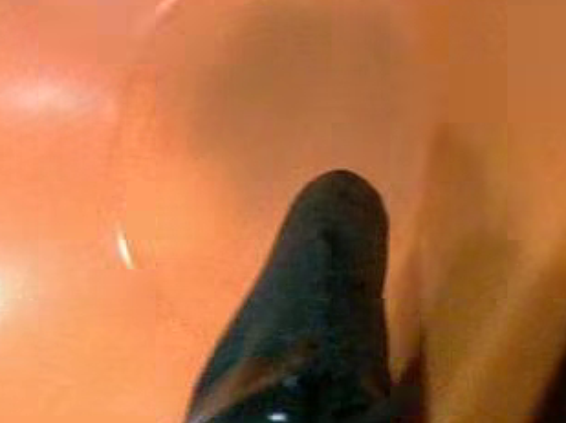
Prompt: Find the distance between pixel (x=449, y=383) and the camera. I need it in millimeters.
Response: 68 millimeters

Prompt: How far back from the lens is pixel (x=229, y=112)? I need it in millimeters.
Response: 155 millimeters

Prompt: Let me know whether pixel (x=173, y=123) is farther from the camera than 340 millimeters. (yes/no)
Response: No

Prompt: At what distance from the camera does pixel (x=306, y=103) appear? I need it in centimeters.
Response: 14.1 centimeters

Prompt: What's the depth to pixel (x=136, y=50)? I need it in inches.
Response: 6.8 inches

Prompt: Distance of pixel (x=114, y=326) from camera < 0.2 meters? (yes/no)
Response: Yes

